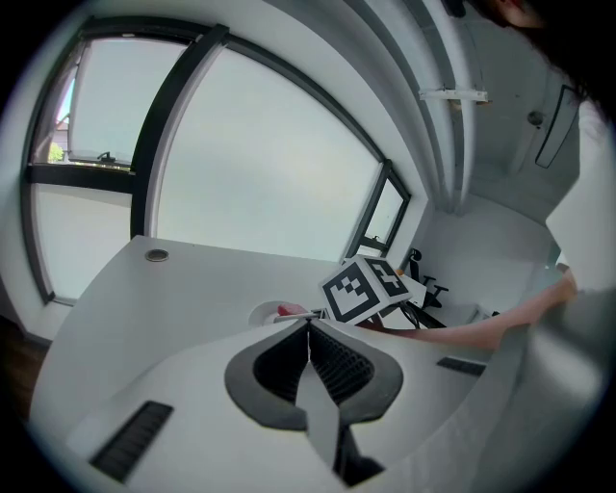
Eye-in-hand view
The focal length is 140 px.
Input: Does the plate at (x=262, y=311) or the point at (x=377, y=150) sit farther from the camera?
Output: point at (x=377, y=150)
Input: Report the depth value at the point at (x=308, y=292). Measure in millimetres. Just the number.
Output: 419
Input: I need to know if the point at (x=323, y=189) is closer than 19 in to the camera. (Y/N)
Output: N
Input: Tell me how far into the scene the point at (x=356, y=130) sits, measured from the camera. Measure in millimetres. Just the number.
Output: 859
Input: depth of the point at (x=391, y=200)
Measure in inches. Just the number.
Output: 59.9
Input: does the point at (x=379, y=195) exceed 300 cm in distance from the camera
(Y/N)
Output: N
